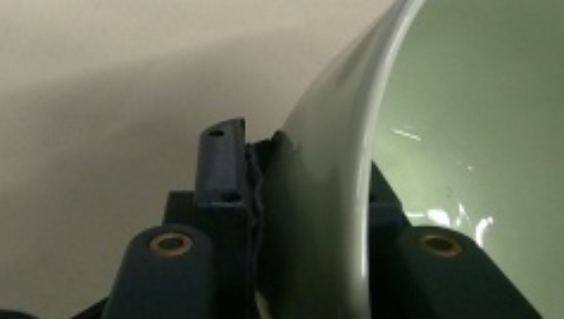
Operator: Is the point at (10, 122) at less than 0.29 m from the camera? (Y/N)
Robot: Y.
Operator: Is the point at (41, 15) at less than 0.1 m from the camera? (Y/N)
Robot: N.
Operator: Is the point at (224, 222) at less than 0.2 m from the camera? (Y/N)
Robot: Y.
Operator: Is the point at (458, 177) at less than 0.3 m from the camera? (Y/N)
Robot: Y.
